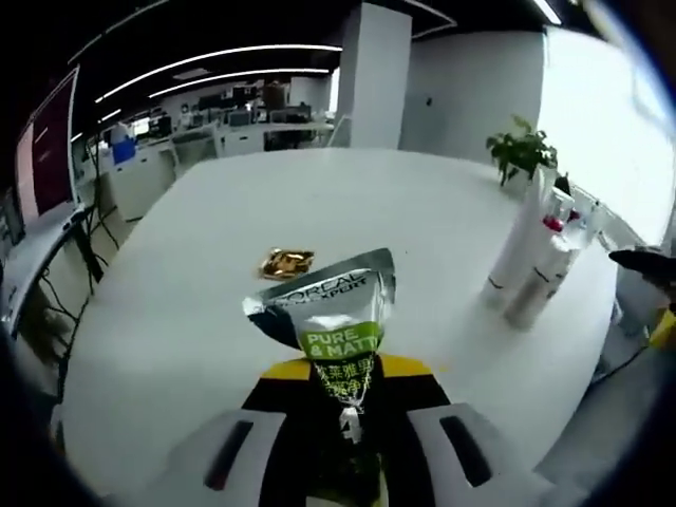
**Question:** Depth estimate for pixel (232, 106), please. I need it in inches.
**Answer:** 135.9in

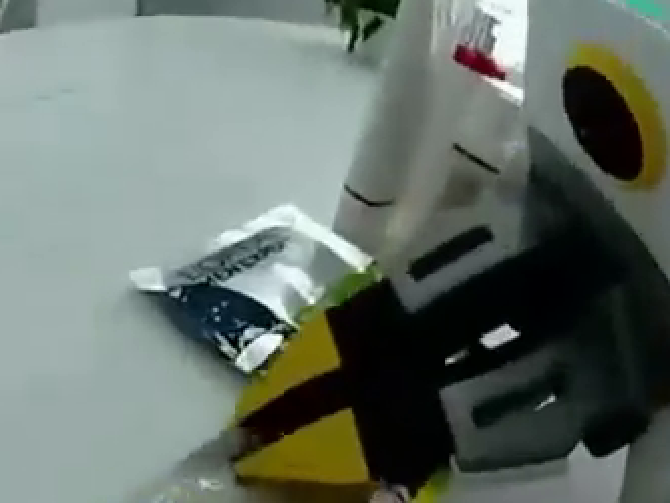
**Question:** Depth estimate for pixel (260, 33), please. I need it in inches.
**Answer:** 37.3in

